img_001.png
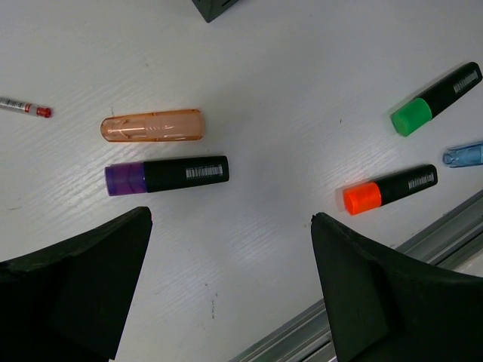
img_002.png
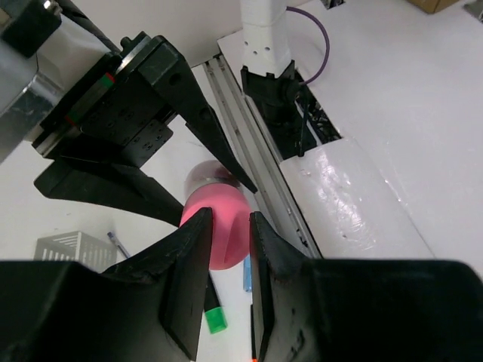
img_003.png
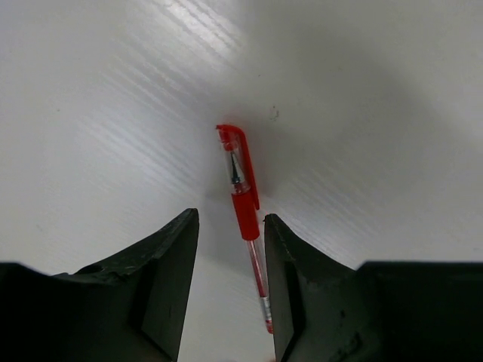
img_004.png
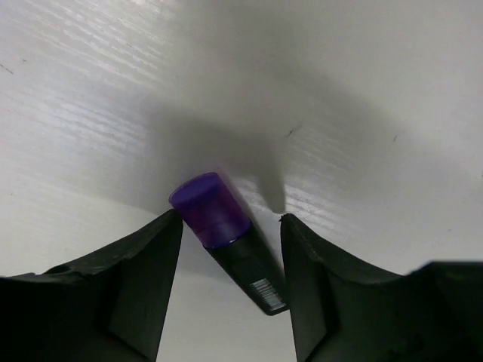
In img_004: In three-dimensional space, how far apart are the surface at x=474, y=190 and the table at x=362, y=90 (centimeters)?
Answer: about 9.2 centimeters
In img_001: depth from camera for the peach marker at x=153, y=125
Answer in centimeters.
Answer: about 24.8 centimeters
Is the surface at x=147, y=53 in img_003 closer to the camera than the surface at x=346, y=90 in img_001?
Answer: yes
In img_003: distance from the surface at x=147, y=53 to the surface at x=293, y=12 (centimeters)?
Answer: about 6.6 centimeters
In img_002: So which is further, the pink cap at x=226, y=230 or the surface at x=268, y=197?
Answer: the surface at x=268, y=197
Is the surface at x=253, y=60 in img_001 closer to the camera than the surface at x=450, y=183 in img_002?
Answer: yes
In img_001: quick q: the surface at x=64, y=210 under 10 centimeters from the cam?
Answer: no
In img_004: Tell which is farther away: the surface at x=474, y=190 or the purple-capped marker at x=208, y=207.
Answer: the surface at x=474, y=190
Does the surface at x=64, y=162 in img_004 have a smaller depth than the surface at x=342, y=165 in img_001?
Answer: yes
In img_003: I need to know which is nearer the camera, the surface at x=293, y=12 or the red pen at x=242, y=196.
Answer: the surface at x=293, y=12
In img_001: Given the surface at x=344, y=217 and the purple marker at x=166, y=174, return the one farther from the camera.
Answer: the surface at x=344, y=217
